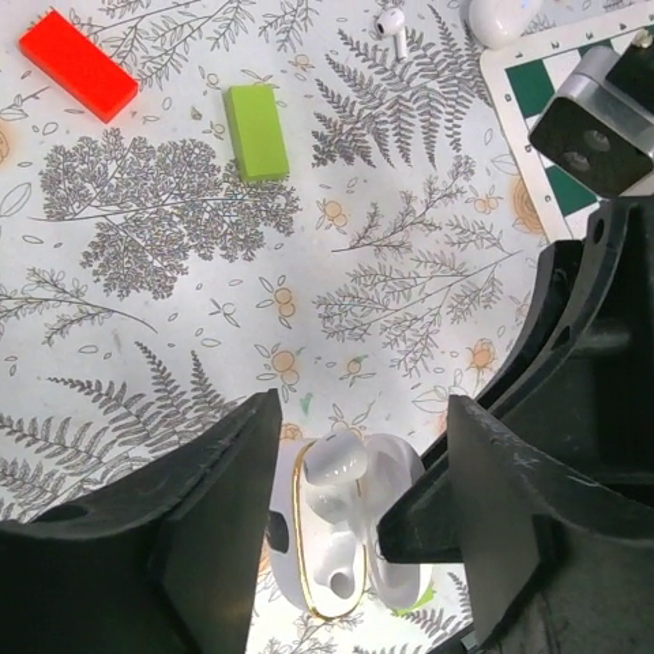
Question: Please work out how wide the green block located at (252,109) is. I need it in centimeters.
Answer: 2.7 cm

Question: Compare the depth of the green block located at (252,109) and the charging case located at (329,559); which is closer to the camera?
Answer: the charging case

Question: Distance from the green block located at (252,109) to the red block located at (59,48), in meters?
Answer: 0.096 m

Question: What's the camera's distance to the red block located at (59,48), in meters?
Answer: 0.283 m

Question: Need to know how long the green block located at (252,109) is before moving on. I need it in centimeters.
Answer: 5.2 cm

